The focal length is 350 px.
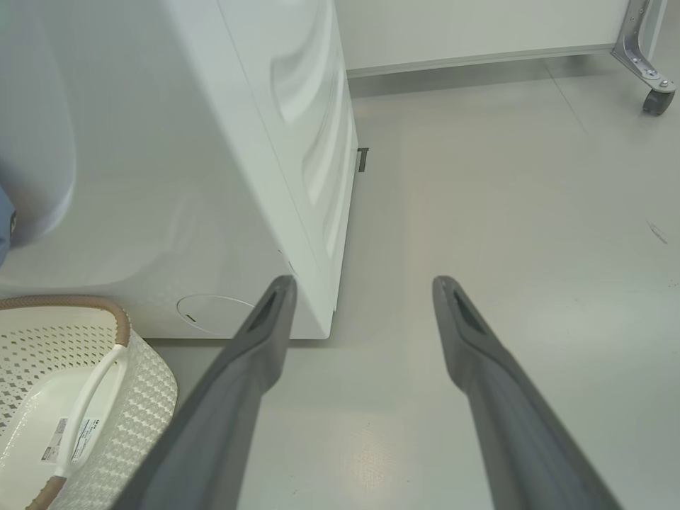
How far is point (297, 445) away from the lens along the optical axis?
0.381m

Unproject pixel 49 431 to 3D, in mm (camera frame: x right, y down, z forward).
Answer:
(-391, 236, 440)

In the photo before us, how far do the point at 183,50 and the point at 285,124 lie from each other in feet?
0.435

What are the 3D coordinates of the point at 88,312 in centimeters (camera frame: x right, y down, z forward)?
(-28.6, 6.5, 38.9)

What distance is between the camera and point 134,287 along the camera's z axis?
0.367 metres

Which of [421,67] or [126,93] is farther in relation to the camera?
[421,67]

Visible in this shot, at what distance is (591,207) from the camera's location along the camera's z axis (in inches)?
21.48

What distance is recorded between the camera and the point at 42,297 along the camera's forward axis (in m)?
0.396

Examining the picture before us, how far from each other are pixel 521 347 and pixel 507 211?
0.253 metres

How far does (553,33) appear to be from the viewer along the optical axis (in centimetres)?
75.5

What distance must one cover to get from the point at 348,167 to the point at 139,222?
42.7cm

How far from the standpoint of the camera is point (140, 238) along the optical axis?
30.4 centimetres

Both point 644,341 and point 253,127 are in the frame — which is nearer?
point 253,127

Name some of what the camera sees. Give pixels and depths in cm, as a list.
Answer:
- caster (655,100): 66.4 cm

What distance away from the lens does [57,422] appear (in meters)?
0.446

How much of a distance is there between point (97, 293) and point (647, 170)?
841 millimetres

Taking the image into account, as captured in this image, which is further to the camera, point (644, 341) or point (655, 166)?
point (655, 166)

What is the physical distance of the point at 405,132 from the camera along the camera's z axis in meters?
0.811
